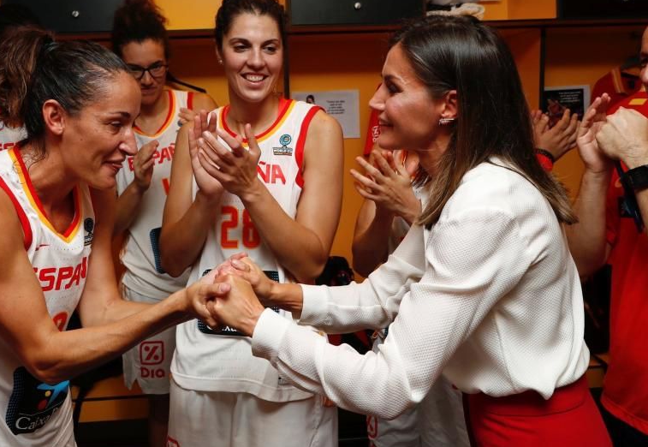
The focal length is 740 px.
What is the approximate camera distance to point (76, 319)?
3135mm

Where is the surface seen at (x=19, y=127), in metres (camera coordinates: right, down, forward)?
(-0.69, -0.22, 1.68)

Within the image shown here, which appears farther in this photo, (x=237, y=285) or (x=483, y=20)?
(x=483, y=20)

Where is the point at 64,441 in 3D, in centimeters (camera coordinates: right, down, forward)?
(-61, 51, 179)

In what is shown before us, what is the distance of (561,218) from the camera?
1.46 meters

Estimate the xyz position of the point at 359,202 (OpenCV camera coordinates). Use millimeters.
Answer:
(185, -108, 3830)

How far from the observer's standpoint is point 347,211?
3840 millimetres

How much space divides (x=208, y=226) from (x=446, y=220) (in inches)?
32.1

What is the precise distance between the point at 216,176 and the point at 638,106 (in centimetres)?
145

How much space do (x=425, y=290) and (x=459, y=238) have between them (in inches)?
4.4

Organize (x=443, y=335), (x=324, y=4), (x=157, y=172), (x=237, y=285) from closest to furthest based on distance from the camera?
(x=443, y=335), (x=237, y=285), (x=157, y=172), (x=324, y=4)

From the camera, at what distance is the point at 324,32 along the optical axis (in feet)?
11.3

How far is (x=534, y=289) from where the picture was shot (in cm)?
138

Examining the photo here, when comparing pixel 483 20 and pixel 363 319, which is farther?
pixel 483 20

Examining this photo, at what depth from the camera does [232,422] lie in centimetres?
192

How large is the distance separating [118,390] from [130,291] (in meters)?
0.85

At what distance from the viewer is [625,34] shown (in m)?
3.83

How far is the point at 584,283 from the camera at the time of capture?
3505 mm

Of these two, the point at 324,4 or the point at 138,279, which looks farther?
the point at 324,4

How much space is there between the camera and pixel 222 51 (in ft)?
7.06

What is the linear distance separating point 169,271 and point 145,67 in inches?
38.7

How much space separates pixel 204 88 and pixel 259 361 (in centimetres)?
209

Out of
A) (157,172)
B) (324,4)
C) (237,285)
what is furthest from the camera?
(324,4)
